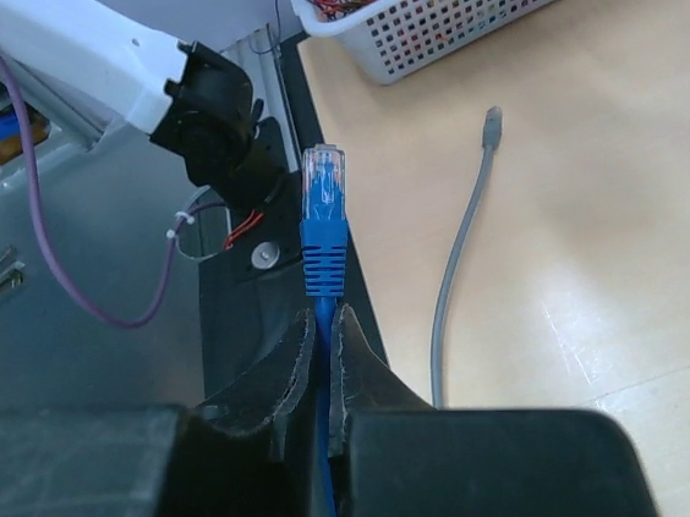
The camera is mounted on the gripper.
[request] How big is the depth gap between the table at column 587, row 203 and the plug at column 323, row 203?
[reply] approximately 0.211 m
[request] Which of the spot at column 684, row 432 and the spot at column 322, row 287 is at the front, depth-wise?
[reply] the spot at column 322, row 287
[request] How far is the spot at column 93, row 402 from me, looking through this camera?
[reply] approximately 0.452 m
